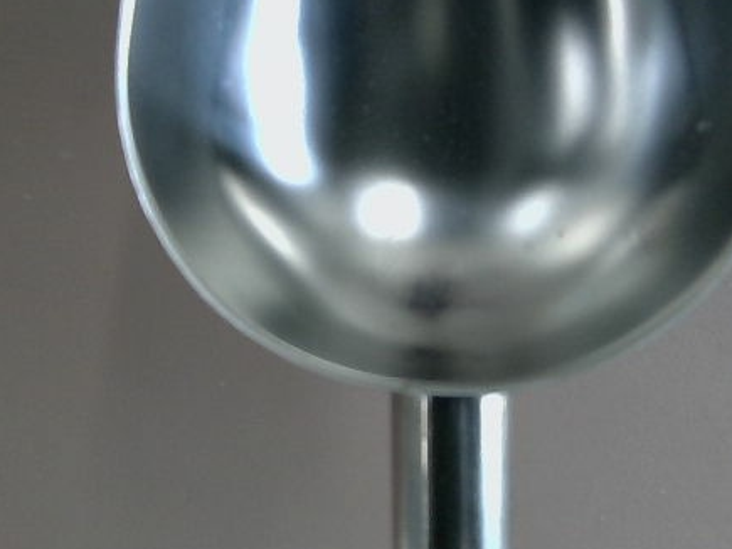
the point at (31, 199) depth (centimeters) = 30.9
the point at (574, 268) depth (centimeters) = 13.2
the point at (96, 155) depth (centimeters) = 30.6
the point at (317, 472) depth (centimeters) = 34.0
the point at (88, 539) depth (centimeters) = 34.1
the point at (115, 494) depth (centimeters) = 33.7
